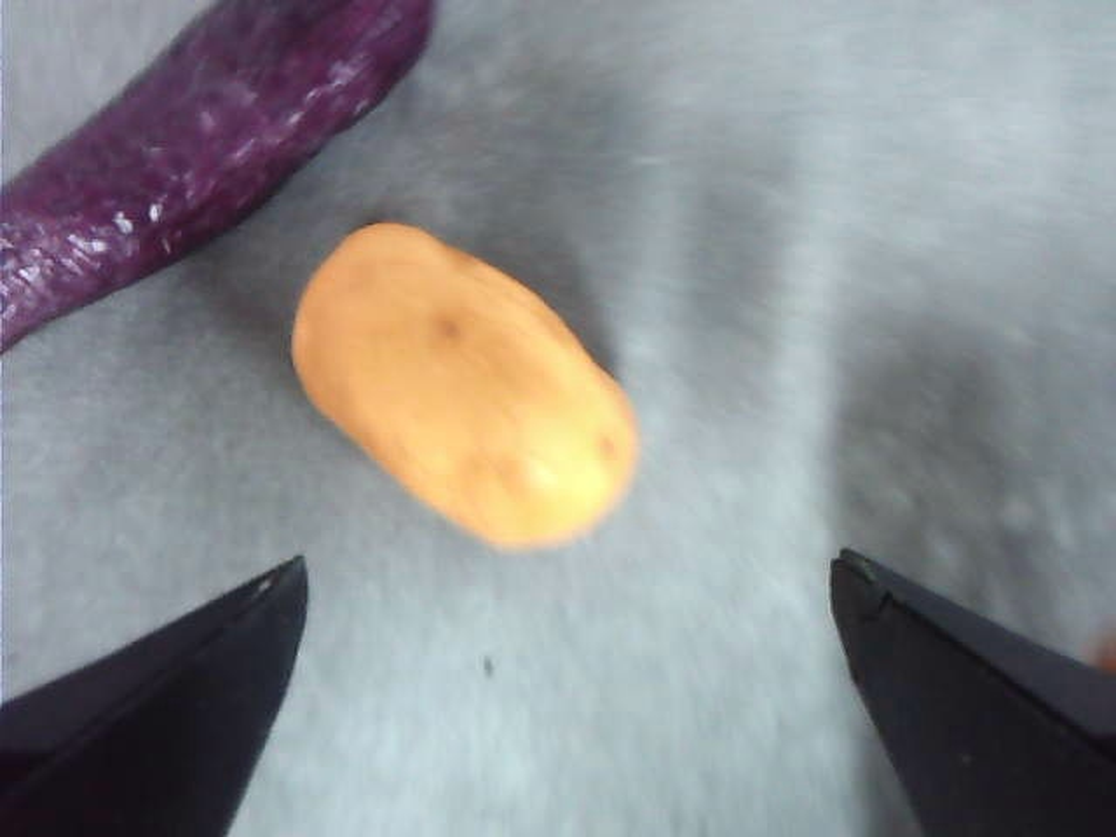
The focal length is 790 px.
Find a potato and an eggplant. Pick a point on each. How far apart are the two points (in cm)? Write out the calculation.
Potato: pixel (462, 382), depth: about 18.3 cm
Eggplant: pixel (194, 150), depth: about 19.5 cm
Gap across the image: about 8.9 cm
Depth gap = 19.5 - 18.3 = 1.2 cm
Distance = sqrt(gap across the image^2 + depth gap^2) = sqrt(8.9^2 + 1.2^2) = 9.0 cm
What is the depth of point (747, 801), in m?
0.255
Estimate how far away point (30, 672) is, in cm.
20.1
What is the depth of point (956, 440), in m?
0.286
